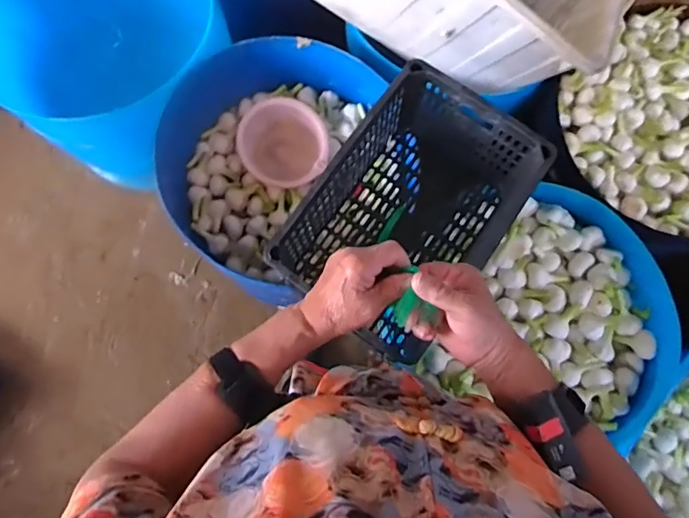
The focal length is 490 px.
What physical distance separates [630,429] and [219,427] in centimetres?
96.5

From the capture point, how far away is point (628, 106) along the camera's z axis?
3.662 feet

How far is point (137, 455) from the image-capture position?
0.39 meters

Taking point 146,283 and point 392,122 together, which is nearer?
point 392,122

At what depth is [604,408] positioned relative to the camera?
3.345 ft

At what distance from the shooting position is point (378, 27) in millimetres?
1058

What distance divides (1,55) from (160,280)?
0.70 m

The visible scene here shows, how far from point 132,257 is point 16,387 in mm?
515

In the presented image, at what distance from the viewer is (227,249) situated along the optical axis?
1.22m

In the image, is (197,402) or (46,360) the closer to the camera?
(197,402)

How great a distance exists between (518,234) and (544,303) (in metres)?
0.16

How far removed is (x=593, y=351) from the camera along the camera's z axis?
105.6 cm

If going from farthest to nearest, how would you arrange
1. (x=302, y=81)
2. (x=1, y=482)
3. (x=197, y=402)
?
1. (x=1, y=482)
2. (x=302, y=81)
3. (x=197, y=402)

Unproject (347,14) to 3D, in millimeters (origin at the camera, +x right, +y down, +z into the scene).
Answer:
(6, -531, 1058)

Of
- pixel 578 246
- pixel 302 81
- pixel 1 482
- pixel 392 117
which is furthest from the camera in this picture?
pixel 1 482

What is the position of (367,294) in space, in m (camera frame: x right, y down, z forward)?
(0.020, 0.032, 0.438)

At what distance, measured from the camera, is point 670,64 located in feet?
3.84

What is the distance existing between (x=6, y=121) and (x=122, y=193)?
0.48 meters

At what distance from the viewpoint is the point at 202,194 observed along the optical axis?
48.84 inches

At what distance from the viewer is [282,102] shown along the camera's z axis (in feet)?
4.06

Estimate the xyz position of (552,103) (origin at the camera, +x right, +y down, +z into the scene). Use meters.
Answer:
(0.492, -0.366, 1.151)

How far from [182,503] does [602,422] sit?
0.99 m
